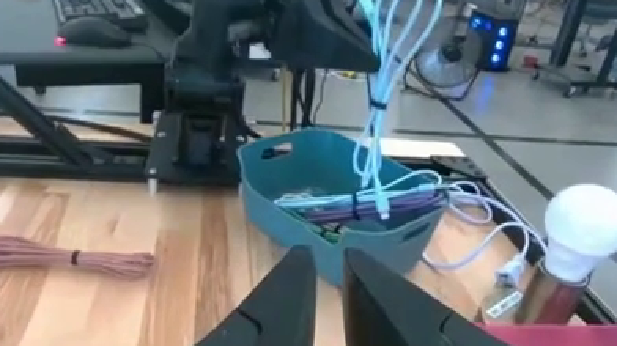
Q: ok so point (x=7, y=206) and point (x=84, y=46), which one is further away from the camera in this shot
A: point (x=84, y=46)
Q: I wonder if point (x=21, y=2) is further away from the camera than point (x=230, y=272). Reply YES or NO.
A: YES
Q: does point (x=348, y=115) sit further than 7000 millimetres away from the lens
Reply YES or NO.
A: NO
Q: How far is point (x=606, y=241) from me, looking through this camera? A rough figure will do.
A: ~390 millimetres
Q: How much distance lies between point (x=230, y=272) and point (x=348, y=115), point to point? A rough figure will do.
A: ~3022 millimetres
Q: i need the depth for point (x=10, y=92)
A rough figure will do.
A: ~541 millimetres
